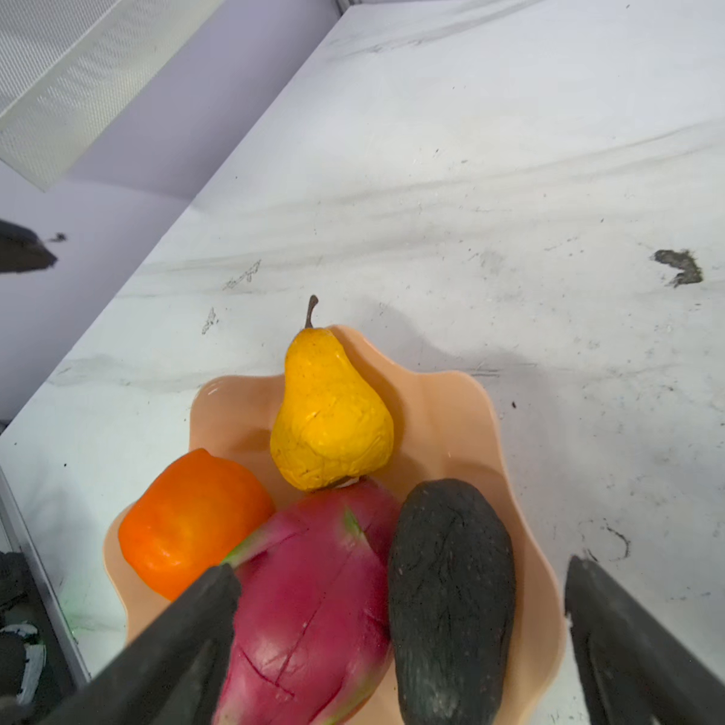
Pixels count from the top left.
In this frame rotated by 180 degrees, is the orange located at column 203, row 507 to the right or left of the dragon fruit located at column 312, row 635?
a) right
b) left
a)
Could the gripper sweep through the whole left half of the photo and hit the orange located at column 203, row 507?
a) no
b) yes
b)
